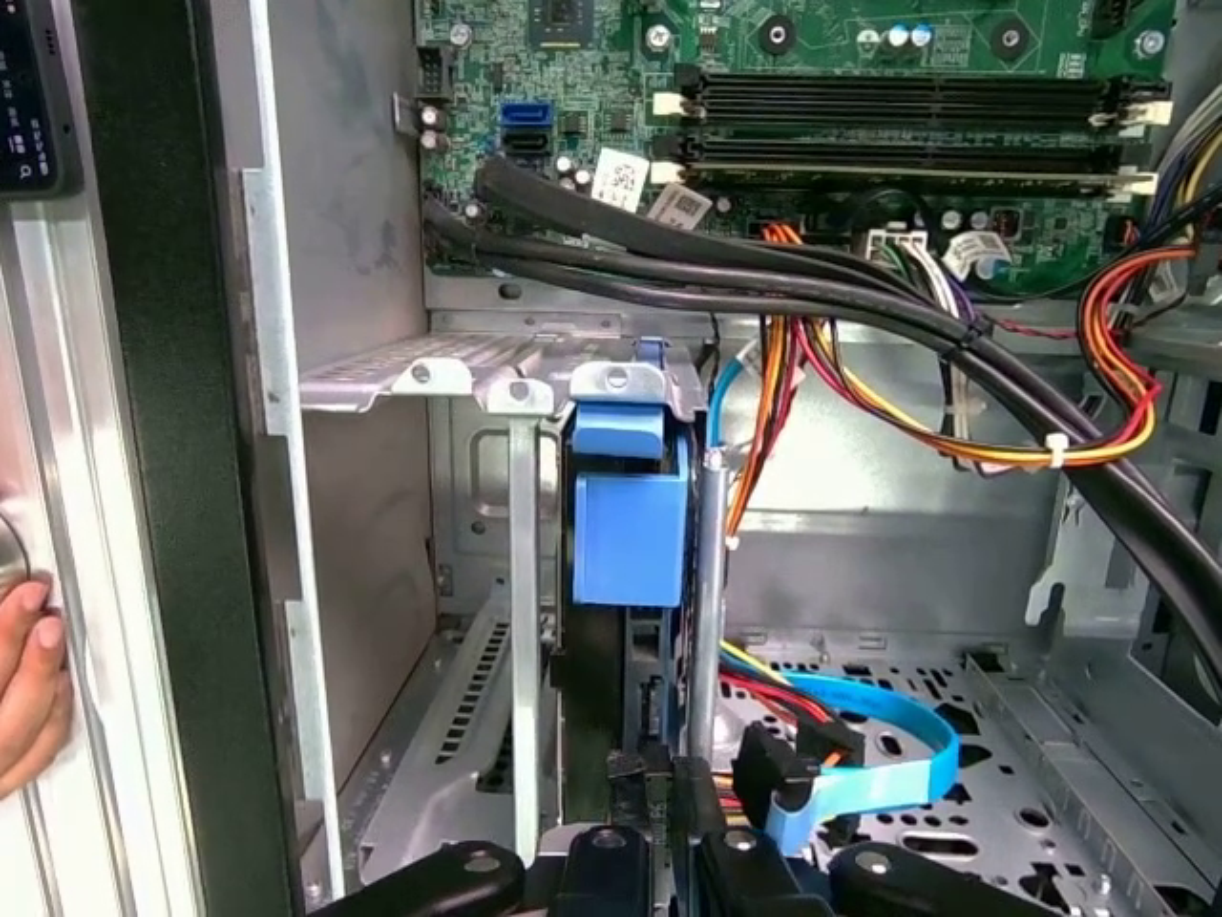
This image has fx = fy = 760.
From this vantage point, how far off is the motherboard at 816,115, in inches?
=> 9.5 in
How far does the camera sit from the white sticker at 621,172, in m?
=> 0.195 m
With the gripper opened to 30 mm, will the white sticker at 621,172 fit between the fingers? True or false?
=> true
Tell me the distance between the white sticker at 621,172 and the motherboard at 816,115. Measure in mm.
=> 88 mm
